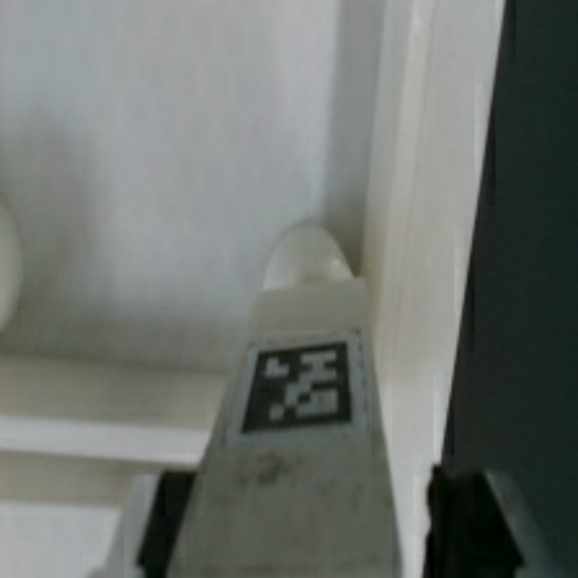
Prompt: which one is more distant the spot at pixel column 119, row 372 or the spot at pixel column 421, row 261
Response: The spot at pixel column 119, row 372, by depth.

Prompt: Tell me the distance between the spot at pixel column 331, row 210 and the spot at pixel column 556, row 408.
Response: Somewhere around 110 millimetres.

Prompt: Estimate depth: the spot at pixel column 545, row 298.
Response: 162 millimetres.

Prompt: Estimate the distance between the camera and the spot at pixel column 107, row 378.
Response: It's 144 millimetres away.

Prompt: How much distance separates the camera from the spot at pixel column 556, row 408?
Response: Around 172 millimetres.

Prompt: I'd like the distance from the camera to the spot at pixel column 331, row 210.
Response: Maybe 145 millimetres.

Prompt: For the log: distance between the spot at pixel column 421, row 261 and the spot at pixel column 197, row 349?
Response: Approximately 80 millimetres.

Prompt: What's the depth of the spot at pixel column 197, row 349 in this frame?
Response: Maybe 149 millimetres.

